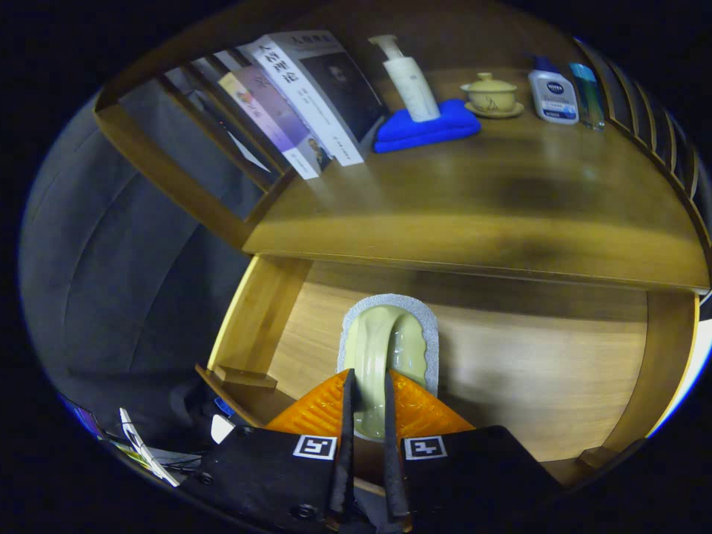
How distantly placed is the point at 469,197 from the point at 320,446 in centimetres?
21.0

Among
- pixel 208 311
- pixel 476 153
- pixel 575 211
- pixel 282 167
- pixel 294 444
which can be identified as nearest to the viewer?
pixel 294 444

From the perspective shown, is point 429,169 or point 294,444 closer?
point 294,444

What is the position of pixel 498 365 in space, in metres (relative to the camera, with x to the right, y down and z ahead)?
(0.142, 0.114, 0.196)

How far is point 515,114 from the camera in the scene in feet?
0.678

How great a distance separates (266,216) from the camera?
1.054 feet

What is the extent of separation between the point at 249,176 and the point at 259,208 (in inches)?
2.27

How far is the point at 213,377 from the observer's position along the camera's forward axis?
0.232 meters

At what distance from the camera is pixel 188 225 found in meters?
0.692

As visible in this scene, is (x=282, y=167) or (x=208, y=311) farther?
(x=208, y=311)

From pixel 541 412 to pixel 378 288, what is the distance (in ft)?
0.870

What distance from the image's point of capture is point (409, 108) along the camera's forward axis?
0.261m

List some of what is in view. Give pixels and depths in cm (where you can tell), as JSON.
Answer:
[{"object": "pale green scrub brush", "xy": [388, 348]}, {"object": "open drawer", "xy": [547, 371], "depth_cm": 16.4}]

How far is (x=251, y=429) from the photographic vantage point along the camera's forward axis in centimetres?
6.2

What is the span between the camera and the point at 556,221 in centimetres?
12.9

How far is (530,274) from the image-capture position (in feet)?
0.420

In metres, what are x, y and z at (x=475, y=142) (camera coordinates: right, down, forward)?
(0.131, -0.166, 0.217)

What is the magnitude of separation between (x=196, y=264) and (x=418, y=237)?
2.735 ft
